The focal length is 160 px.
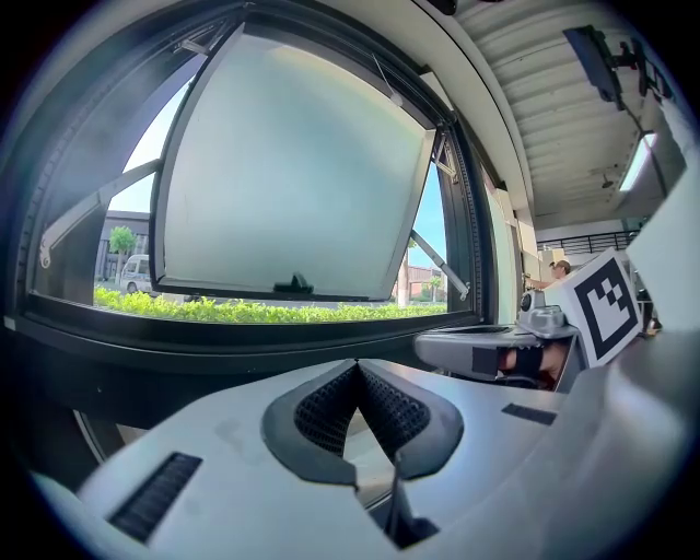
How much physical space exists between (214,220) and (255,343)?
0.382 meters

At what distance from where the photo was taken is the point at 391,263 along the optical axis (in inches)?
25.72

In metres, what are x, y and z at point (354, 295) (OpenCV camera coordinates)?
(0.006, 0.062, 0.605)

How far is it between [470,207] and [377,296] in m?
0.462

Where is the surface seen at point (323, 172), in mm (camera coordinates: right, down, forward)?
(-86, -308, 425)

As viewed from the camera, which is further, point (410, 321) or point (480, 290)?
point (480, 290)

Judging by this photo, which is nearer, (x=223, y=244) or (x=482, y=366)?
(x=482, y=366)

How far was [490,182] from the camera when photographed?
1.320 m

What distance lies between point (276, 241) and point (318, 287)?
0.192 m

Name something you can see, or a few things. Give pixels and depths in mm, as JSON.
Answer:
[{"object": "pane", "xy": [294, 174], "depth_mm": 388}]

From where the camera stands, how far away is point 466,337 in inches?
4.45

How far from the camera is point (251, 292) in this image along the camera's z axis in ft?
1.366

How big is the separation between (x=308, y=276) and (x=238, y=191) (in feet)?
0.985

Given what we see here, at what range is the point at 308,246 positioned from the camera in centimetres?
47.0

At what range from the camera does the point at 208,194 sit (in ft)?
0.968

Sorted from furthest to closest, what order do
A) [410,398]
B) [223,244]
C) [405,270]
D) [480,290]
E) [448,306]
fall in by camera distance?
[405,270]
[448,306]
[480,290]
[223,244]
[410,398]

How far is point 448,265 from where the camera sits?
50.9 centimetres

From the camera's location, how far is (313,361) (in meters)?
0.134
